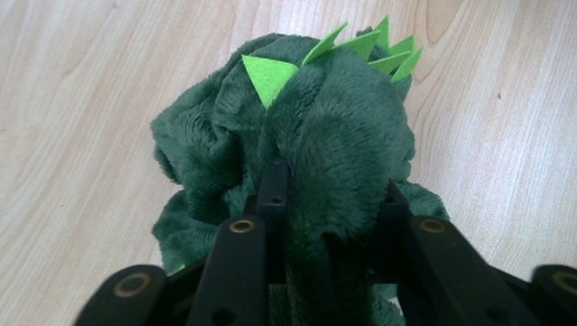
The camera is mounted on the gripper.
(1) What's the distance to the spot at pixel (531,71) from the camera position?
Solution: ~7.4 in.
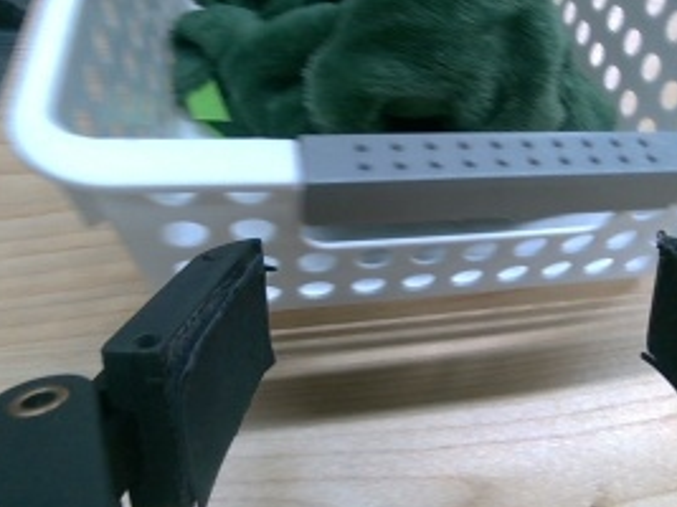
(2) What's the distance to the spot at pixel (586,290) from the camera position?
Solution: ~6.8 in.
